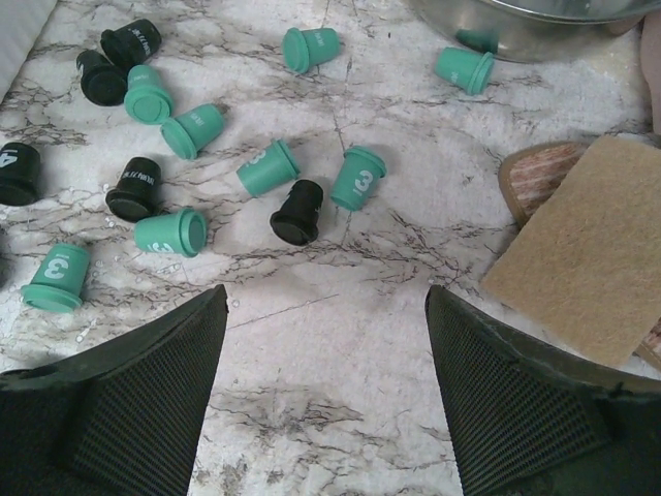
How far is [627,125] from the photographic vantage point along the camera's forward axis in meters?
0.36

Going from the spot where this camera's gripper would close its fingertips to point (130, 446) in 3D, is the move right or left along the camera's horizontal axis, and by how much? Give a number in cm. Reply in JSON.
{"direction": "left", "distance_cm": 3.3}

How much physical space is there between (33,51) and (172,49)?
0.12 meters

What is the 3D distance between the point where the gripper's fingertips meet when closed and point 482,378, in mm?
69

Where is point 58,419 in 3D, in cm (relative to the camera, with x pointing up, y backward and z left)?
(-2.4, -5.7, 3.9)

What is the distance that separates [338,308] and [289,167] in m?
0.11

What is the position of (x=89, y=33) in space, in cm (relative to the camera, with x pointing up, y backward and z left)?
(20.1, -37.1, 22.5)

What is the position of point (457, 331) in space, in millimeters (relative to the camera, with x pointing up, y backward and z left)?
(-23, -114, -35)

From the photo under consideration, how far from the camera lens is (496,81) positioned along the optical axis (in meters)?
0.37

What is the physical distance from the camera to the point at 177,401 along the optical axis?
10.0cm

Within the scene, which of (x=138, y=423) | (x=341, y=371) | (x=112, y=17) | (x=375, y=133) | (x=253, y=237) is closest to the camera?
(x=138, y=423)

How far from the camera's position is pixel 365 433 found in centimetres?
27.3

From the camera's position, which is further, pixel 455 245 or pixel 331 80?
pixel 331 80

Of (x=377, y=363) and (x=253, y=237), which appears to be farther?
(x=253, y=237)

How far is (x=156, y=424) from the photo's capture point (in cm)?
8.9

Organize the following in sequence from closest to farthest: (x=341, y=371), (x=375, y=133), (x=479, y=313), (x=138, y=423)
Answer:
(x=138, y=423)
(x=479, y=313)
(x=341, y=371)
(x=375, y=133)

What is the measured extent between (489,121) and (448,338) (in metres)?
0.29

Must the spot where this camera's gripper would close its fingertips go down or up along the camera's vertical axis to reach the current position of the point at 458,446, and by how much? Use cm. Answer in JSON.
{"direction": "down", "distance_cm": 3.8}

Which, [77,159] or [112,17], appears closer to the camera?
[77,159]

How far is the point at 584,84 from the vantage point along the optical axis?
14.55 inches

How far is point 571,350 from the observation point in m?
0.29

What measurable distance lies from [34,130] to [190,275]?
0.19 m

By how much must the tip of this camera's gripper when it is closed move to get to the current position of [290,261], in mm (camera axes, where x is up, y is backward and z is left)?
(9, -160, 26)

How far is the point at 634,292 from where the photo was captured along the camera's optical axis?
0.827 ft

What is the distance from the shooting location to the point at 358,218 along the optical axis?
0.32 m

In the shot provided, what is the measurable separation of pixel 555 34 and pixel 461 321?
1.010 ft

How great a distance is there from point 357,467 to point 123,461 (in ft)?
0.74
